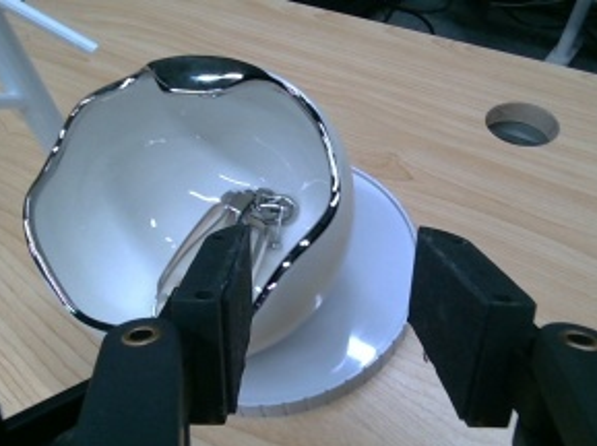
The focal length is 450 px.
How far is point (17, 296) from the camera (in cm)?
26.3
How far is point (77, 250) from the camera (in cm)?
20.3
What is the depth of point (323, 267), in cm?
17.0
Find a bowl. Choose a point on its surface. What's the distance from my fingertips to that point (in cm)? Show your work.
Where the fingertips would meet: at (331, 282), depth ≈ 11.2 cm
Bowl: at (199, 149), depth ≈ 23.7 cm
Ahead = object depth − fingertip depth = 23.7 − 11.2 = 12.5 cm
Right of the fingertips ≈ -6.0 cm
Down from the fingertips ≈ -6.1 cm
Straight-line distance = √(ahead² + right² + down²) = √(12.5² + (-6.0)² + (-6.1)²) = 15.1 cm
